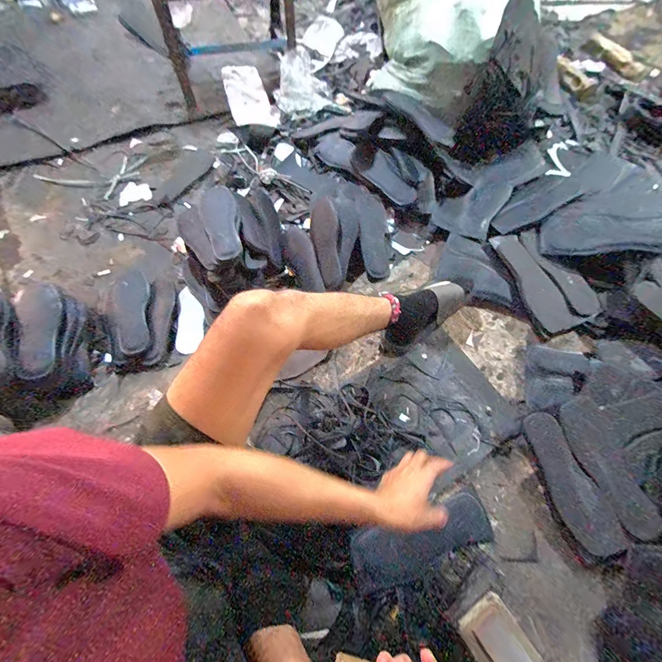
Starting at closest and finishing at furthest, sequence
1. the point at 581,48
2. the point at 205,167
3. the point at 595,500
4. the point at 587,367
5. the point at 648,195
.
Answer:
the point at 595,500
the point at 587,367
the point at 648,195
the point at 205,167
the point at 581,48

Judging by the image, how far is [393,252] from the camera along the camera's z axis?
2.874ft

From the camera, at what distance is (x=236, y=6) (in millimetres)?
1305

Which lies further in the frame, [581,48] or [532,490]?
[581,48]

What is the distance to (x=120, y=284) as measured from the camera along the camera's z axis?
32.26 inches

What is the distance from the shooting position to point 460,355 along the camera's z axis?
2.448 feet

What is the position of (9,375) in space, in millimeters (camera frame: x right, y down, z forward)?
(-664, 91, 636)

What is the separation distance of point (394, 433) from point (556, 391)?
0.386 meters

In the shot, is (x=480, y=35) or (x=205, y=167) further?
(x=205, y=167)

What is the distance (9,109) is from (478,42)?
154.0cm

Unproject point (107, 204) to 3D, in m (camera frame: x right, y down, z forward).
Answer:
(-0.689, -0.392, 0.954)

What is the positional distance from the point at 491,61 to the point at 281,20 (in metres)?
0.792

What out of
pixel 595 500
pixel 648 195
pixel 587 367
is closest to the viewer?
pixel 595 500

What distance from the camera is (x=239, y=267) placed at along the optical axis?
0.741 m

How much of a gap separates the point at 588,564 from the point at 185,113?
1.691 meters

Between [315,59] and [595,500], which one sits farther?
[315,59]

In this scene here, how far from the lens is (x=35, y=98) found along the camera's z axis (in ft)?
3.627

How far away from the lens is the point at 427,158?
2.945 feet

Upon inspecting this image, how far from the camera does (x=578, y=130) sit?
100.9cm

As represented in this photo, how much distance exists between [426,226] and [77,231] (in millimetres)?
1020

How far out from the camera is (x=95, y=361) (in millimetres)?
761

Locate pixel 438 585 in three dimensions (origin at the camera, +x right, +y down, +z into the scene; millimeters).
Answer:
(191, 451, 548)

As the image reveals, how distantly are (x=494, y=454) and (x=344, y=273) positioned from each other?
541 mm
